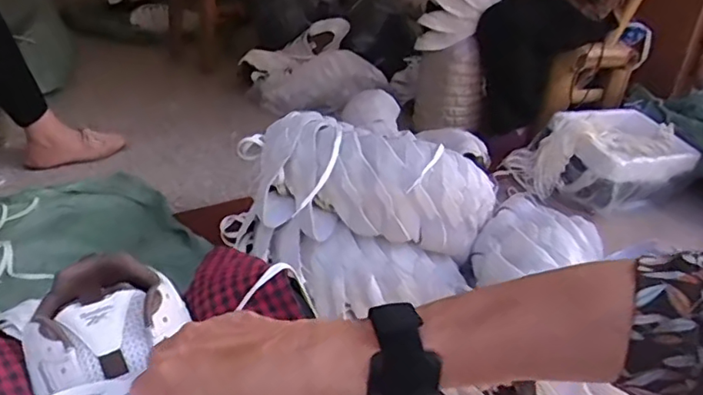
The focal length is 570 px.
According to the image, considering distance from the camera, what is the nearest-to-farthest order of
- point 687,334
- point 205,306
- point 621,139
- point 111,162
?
1. point 687,334
2. point 205,306
3. point 111,162
4. point 621,139

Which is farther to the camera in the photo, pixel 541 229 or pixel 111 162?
pixel 111 162

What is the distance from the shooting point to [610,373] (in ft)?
0.959

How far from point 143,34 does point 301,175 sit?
1664mm

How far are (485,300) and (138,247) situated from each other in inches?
34.74

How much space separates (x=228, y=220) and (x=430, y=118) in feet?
3.142

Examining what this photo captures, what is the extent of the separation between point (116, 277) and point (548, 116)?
1435mm

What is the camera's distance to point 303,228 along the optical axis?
83.9 centimetres

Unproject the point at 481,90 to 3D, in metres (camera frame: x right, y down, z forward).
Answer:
(0.370, -0.306, 1.629)

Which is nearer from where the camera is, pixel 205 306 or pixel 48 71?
pixel 205 306

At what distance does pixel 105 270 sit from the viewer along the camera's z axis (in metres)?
0.442

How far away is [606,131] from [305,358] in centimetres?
155.6

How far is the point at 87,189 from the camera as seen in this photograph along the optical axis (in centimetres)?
122.9

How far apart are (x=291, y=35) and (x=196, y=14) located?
380mm

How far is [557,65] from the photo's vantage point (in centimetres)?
157.3

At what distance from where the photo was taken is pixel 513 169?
158.2 cm

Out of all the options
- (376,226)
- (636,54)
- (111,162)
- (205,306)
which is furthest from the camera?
(636,54)

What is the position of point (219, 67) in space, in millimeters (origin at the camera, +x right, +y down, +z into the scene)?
(-476, -469, 2036)

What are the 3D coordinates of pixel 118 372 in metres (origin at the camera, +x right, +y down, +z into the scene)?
(-0.156, 0.117, 0.384)

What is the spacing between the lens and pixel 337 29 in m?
1.922

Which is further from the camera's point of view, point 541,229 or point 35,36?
point 35,36

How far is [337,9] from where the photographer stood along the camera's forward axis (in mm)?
1949

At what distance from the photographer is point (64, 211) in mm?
1145
